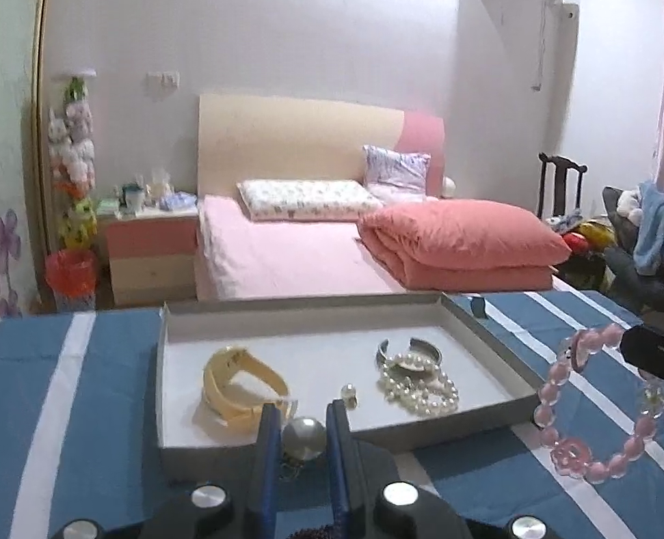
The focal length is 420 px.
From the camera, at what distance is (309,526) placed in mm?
222

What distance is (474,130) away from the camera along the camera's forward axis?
104.52 inches

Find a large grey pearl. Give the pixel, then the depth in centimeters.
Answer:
(303,438), 10.7 centimeters

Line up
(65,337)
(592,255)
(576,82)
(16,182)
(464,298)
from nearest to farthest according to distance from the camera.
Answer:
(65,337) < (464,298) < (16,182) < (592,255) < (576,82)

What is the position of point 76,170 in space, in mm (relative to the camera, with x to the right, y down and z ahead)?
(-1211, -509, 1714)

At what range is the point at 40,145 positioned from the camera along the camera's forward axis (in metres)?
1.695

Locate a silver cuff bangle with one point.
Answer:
[408,349]

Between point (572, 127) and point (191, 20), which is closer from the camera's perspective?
point (191, 20)

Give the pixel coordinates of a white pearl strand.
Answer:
(418, 390)

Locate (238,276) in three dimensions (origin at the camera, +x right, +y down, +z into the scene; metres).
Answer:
(-0.295, 0.020, 1.316)

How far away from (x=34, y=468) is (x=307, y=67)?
2.323 meters

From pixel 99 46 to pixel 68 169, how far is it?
2.246 ft

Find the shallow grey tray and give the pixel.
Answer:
(500,346)

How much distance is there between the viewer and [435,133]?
2.483 meters

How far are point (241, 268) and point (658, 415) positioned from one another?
1316mm

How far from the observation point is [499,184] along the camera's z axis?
287.3cm

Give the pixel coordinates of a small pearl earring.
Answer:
(348, 393)

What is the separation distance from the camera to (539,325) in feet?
1.747

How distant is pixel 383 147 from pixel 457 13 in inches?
44.46

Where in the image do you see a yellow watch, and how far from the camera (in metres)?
(237,390), 0.339 metres

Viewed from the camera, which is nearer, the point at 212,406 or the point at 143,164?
the point at 212,406

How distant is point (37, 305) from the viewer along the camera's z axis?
1750mm

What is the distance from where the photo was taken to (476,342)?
43.6cm
